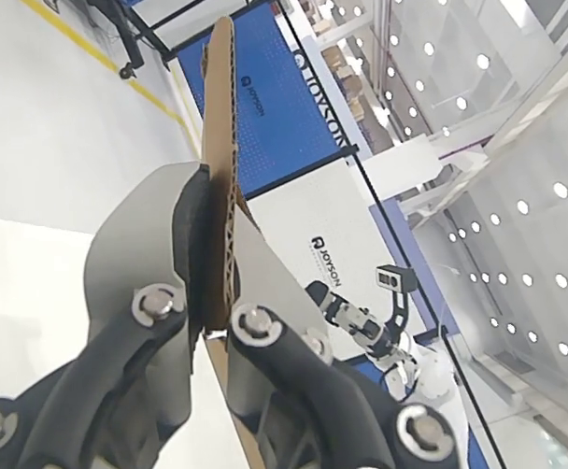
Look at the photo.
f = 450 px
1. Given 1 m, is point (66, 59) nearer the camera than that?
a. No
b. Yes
a. No
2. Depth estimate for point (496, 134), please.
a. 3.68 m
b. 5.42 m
b. 5.42 m
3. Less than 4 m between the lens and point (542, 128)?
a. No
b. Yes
a. No
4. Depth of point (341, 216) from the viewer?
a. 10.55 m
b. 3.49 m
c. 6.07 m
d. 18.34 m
b. 3.49 m
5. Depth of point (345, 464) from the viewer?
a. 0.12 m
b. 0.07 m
b. 0.07 m
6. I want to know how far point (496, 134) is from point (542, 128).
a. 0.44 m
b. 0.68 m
a. 0.44 m
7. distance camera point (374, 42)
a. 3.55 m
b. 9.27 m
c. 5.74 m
c. 5.74 m
